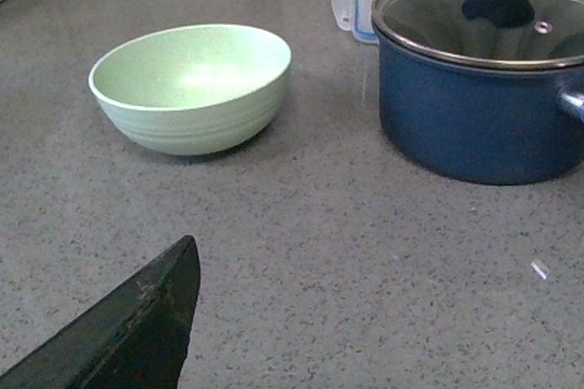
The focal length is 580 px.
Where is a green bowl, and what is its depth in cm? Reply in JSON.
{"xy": [189, 90], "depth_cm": 45.2}
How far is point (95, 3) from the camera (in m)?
0.668
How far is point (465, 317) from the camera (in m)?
0.281
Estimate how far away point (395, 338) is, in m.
0.271
